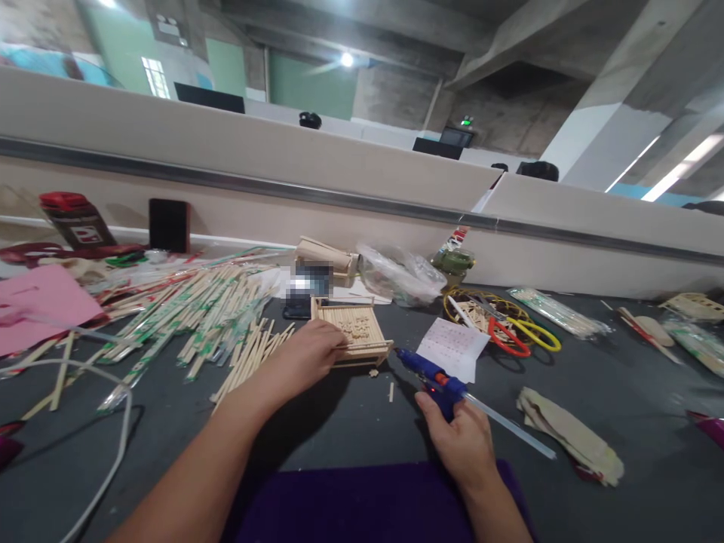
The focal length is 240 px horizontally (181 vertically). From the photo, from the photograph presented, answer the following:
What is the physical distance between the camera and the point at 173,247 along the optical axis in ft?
2.01

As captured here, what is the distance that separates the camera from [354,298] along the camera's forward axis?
56.0 cm

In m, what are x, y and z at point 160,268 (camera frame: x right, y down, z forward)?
(-0.448, -0.009, 0.573)

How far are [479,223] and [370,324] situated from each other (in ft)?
1.31

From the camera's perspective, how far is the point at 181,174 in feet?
1.58

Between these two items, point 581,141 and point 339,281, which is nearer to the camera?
point 339,281

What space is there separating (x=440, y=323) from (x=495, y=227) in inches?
13.22

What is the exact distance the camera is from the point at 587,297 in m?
0.80

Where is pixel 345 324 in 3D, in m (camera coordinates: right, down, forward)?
(-0.028, 0.123, 0.419)

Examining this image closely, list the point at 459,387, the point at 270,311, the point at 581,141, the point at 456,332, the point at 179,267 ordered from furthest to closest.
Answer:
the point at 581,141, the point at 179,267, the point at 270,311, the point at 456,332, the point at 459,387

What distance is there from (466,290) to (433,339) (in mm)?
224

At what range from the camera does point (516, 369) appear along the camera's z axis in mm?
444

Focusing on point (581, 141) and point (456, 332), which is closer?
point (456, 332)

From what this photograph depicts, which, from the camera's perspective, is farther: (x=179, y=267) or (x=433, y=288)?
(x=179, y=267)

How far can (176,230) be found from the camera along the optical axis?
60.3cm

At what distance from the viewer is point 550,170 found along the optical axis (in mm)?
982

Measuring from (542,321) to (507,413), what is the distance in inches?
14.45

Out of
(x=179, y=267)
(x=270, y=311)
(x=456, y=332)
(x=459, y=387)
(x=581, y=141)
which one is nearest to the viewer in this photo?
(x=459, y=387)

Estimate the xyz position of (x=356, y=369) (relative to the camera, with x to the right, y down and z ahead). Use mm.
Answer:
(-8, 212, 391)

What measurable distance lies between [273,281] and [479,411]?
0.50 meters

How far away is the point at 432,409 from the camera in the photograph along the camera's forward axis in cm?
27.4

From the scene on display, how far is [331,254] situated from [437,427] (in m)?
0.44

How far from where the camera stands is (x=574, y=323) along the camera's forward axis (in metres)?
0.58
